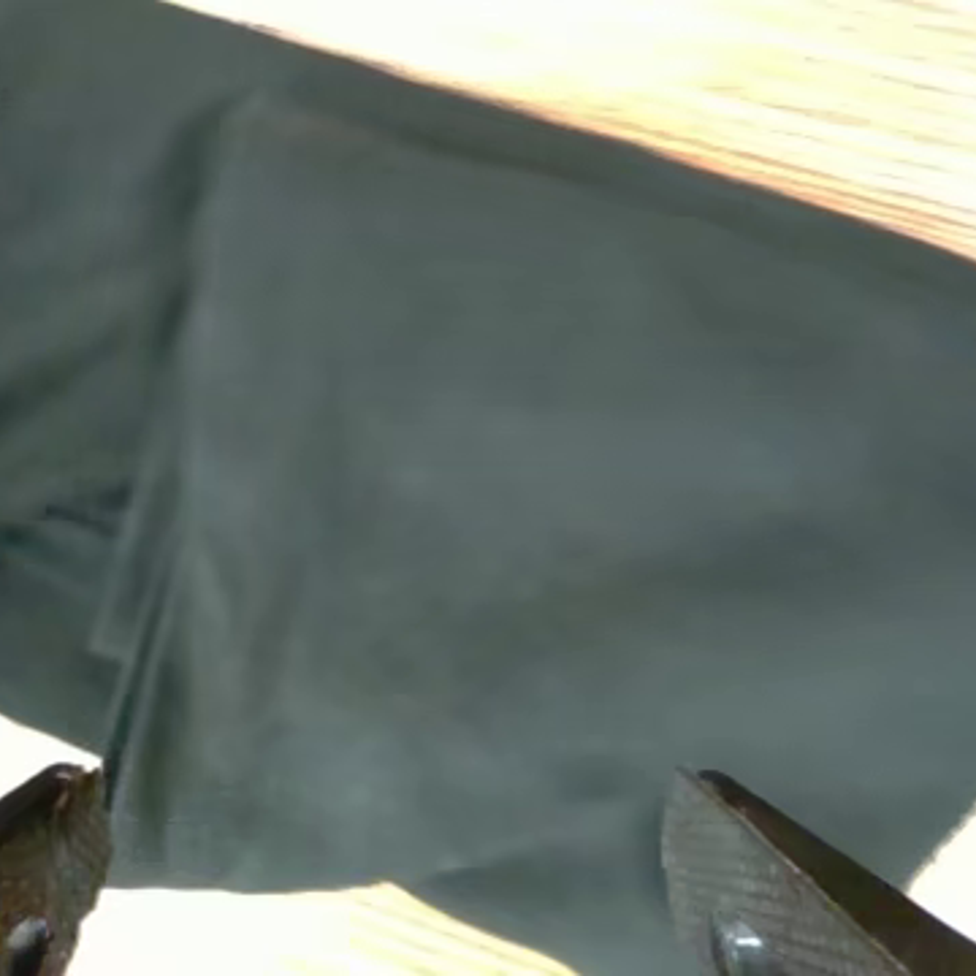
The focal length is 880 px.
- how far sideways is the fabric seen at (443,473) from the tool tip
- right by 11mm
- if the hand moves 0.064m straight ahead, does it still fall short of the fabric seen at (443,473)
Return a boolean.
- true
